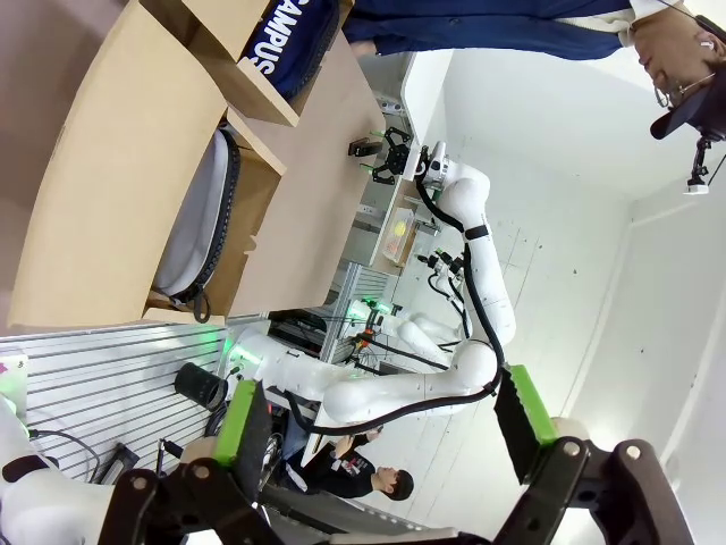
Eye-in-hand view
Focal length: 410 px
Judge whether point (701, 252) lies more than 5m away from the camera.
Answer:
No
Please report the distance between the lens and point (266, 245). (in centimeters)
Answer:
Approximately 77.2cm.
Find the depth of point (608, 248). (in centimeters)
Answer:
It's 342.4cm away.
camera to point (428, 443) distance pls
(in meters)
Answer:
I'd say 3.491m.
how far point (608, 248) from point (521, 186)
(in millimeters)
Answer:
Around 1036mm, point to point.
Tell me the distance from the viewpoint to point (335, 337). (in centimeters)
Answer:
Point (335, 337) sits about 213.0cm away.
